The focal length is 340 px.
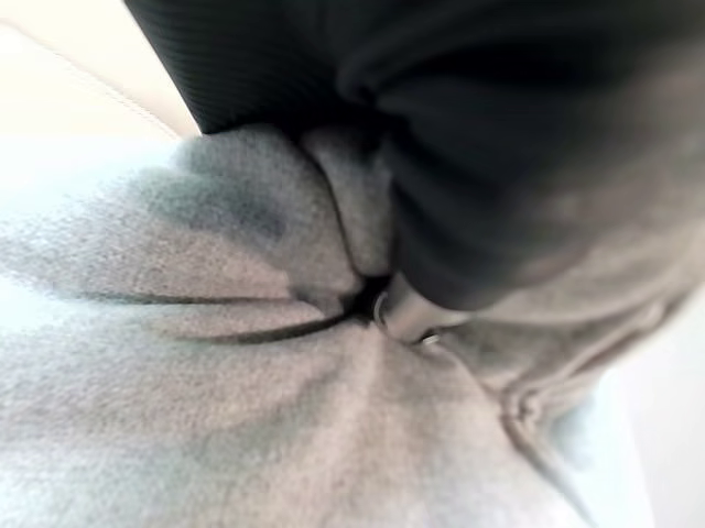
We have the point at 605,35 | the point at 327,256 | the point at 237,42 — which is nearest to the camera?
the point at 605,35

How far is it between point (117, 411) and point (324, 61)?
0.083m

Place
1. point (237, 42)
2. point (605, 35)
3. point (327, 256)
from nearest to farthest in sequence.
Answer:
point (605, 35)
point (237, 42)
point (327, 256)

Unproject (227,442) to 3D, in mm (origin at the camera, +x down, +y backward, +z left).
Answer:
(36, -77, 30)

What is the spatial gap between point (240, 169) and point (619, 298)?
0.085 metres

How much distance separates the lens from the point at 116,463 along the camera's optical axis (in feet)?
0.235

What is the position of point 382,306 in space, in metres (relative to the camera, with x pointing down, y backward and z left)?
(0.006, -0.094, -0.006)

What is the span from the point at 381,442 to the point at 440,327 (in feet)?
0.109

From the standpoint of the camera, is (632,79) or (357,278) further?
(357,278)

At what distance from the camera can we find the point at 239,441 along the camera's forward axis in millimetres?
78

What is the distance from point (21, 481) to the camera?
0.066 metres

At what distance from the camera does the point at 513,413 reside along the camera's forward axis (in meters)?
0.101

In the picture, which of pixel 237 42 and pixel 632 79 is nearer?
pixel 632 79

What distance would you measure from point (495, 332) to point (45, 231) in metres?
0.108

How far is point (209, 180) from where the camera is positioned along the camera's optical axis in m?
0.077

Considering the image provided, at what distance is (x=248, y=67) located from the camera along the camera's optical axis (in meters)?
0.069

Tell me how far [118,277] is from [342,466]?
0.216ft

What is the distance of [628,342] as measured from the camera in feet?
0.267

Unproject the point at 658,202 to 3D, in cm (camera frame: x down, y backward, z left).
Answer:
(-1.2, -5.3, -4.6)

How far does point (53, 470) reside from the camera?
68 mm

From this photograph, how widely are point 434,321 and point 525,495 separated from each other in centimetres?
5.4

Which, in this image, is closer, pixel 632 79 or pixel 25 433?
pixel 632 79

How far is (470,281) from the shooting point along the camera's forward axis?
0.235 ft
